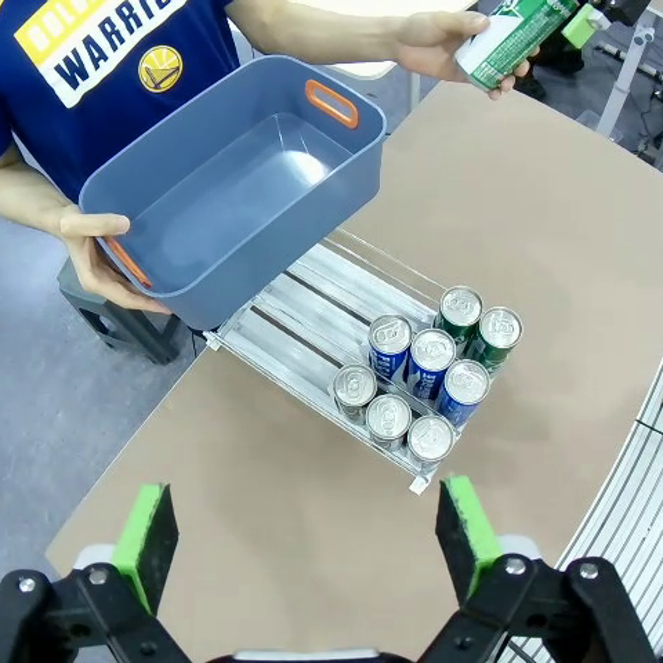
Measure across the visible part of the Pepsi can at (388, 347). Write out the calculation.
Actual size ≈ 4.4 cm
Edge pixels: (370, 347), (409, 347)
Apparent size = 409 - 370 = 39 px
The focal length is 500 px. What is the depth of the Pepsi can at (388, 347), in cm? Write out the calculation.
Distance from the camera = focal length · actual size / apparent size = 500 · 4.4 / 39 = 56.4 cm
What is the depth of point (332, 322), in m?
0.73
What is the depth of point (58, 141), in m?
0.54
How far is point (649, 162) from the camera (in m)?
1.76
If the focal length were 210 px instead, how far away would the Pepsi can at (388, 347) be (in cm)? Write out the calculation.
Distance from the camera = focal length · actual size / apparent size = 210 · 4.4 / 39 = 23.7 cm
